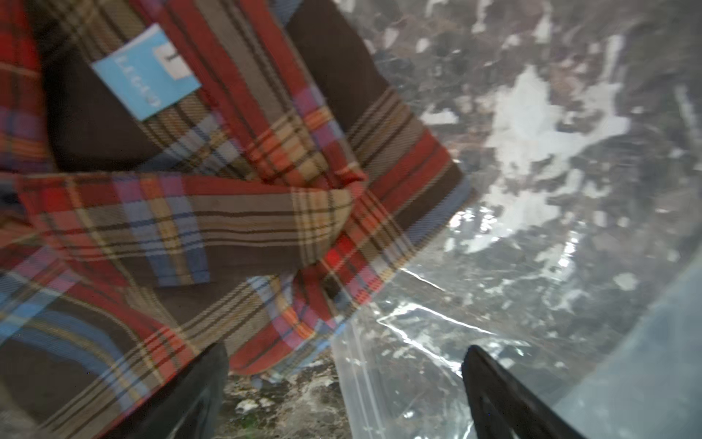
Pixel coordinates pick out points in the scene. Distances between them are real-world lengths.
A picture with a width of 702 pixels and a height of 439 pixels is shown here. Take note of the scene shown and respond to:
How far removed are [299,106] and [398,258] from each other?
0.273ft

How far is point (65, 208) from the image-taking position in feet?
0.305

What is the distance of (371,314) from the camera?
0.176m

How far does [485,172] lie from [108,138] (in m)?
0.194

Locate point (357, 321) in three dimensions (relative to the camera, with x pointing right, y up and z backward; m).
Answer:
(0.009, -0.070, -0.177)

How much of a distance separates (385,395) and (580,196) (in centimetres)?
20.2

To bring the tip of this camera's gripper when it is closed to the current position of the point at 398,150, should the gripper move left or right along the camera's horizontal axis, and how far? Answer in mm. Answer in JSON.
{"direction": "right", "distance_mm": 26}

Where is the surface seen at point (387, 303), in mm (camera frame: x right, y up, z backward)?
(31, -57, -175)

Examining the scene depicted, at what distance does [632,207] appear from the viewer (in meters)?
0.178

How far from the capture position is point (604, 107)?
0.498ft

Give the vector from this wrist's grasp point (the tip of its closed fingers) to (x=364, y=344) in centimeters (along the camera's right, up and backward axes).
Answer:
(1.5, -3.8, -8.9)

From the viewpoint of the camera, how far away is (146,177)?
0.318ft

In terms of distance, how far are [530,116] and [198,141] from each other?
18.2 centimetres

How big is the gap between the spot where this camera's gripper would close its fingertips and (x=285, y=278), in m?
0.050

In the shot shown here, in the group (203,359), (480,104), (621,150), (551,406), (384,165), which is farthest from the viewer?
(551,406)

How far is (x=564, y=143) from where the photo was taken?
156 millimetres

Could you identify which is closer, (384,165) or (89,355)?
(384,165)

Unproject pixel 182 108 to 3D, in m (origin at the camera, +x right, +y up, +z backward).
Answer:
(-0.067, 0.043, -0.101)

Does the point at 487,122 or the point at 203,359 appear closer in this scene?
the point at 203,359

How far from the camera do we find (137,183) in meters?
0.096

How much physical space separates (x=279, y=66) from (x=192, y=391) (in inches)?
4.43

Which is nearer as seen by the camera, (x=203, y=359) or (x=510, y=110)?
(x=203, y=359)

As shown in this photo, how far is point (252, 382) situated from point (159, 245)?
0.128 meters

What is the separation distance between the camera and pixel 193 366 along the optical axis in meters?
0.077

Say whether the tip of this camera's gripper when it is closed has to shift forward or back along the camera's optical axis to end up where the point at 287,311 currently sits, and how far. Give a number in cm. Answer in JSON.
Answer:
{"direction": "forward", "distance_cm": 3.4}

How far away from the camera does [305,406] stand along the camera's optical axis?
196mm

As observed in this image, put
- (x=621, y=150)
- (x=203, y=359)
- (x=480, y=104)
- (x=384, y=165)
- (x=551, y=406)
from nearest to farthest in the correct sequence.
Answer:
1. (x=203, y=359)
2. (x=384, y=165)
3. (x=480, y=104)
4. (x=621, y=150)
5. (x=551, y=406)
